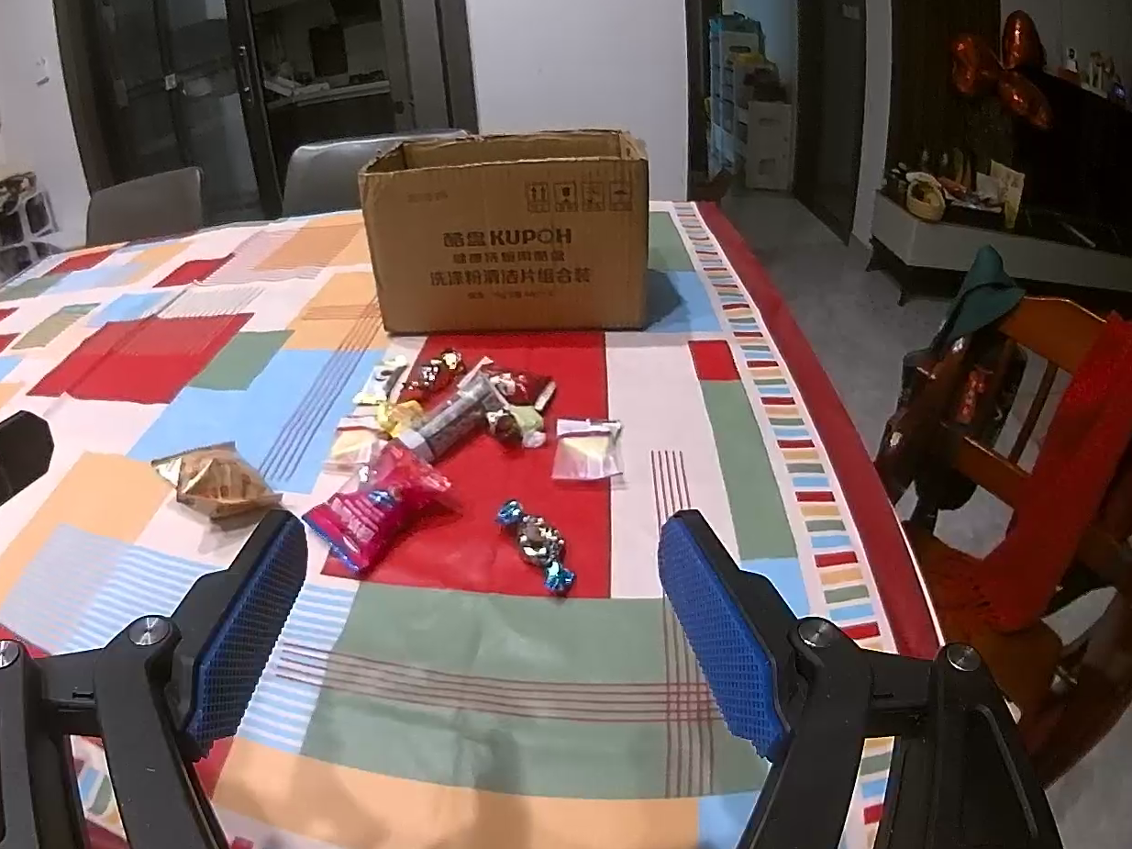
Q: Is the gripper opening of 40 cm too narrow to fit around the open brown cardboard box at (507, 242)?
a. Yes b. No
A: b
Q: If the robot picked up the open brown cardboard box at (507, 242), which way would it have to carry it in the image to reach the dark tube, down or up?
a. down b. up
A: a
